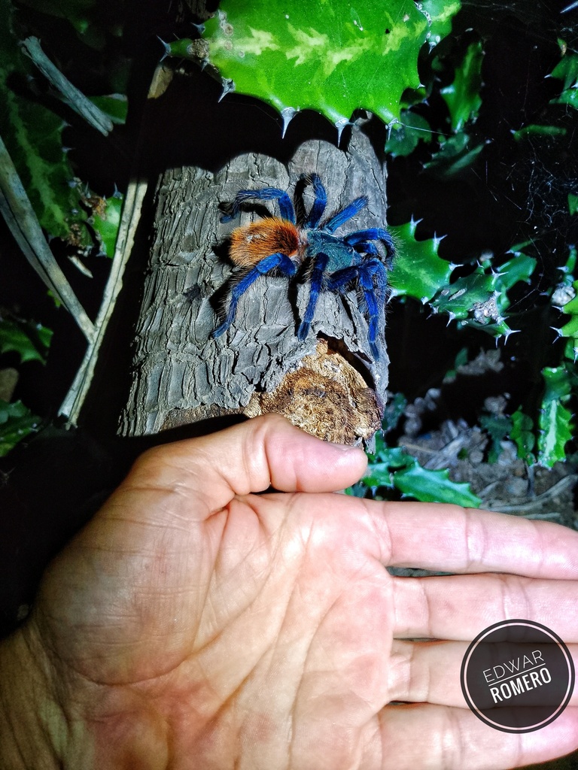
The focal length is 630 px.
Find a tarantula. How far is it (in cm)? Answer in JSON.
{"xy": [310, 253], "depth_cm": 25.2}
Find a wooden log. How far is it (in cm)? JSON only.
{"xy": [264, 310], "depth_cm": 22.1}
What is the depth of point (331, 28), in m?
0.208
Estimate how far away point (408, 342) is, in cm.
29.4
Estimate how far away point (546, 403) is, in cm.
29.9
